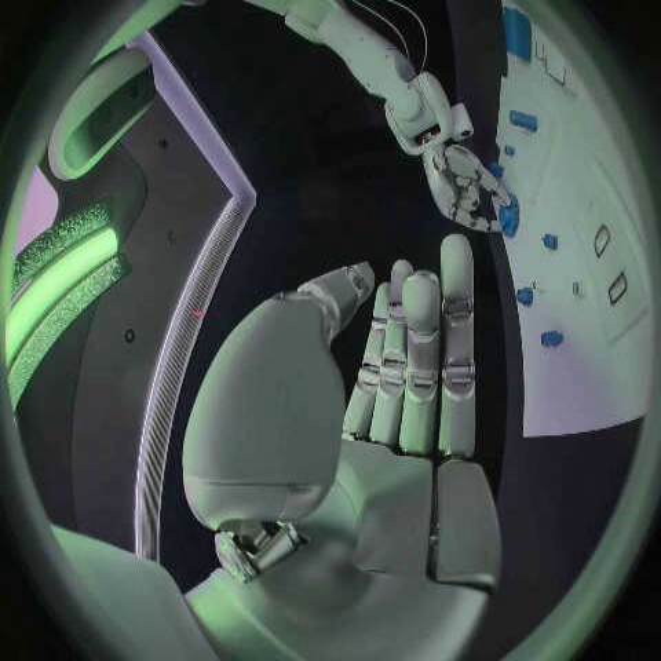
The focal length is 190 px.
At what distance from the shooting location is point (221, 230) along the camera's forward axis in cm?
149.3

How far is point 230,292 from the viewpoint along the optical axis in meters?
1.275

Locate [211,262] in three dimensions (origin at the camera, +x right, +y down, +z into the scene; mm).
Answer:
(-1070, -466, 1395)

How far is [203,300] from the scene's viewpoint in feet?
4.302

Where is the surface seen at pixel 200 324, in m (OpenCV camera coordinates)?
(-1.070, -0.030, 1.279)

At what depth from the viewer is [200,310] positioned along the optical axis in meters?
1.285

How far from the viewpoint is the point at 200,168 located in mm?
1319

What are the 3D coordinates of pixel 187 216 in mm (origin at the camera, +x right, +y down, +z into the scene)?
(-1286, -790, 1244)

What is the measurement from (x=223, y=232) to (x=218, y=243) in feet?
0.389

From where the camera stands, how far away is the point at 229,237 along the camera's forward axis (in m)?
1.550

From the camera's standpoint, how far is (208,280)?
1361mm

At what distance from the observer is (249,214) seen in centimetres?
170.4

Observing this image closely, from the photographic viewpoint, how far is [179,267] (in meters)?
1.182
